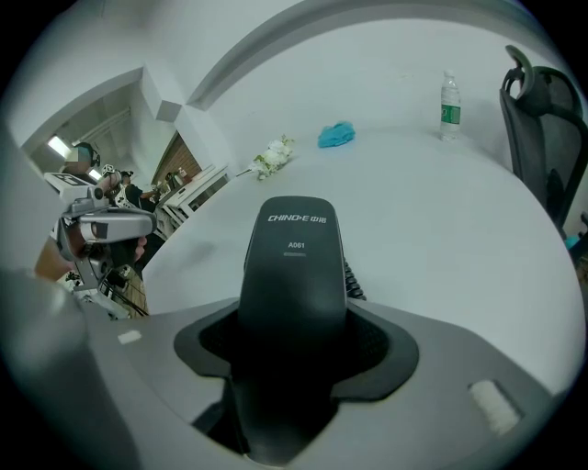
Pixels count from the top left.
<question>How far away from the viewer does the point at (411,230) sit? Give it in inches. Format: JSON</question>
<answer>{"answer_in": 5.5}</answer>
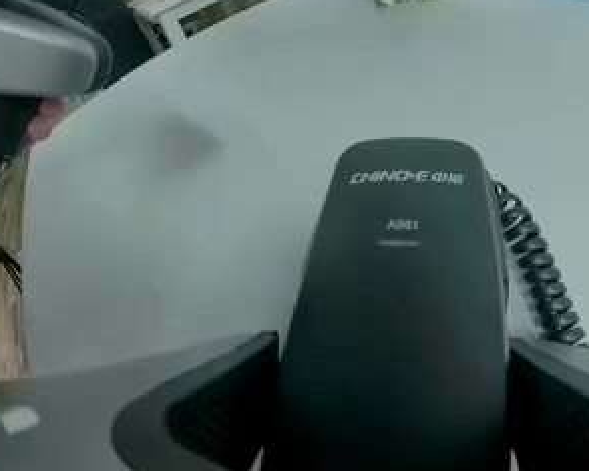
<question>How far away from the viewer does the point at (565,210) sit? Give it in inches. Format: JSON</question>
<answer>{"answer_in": 4.2}</answer>
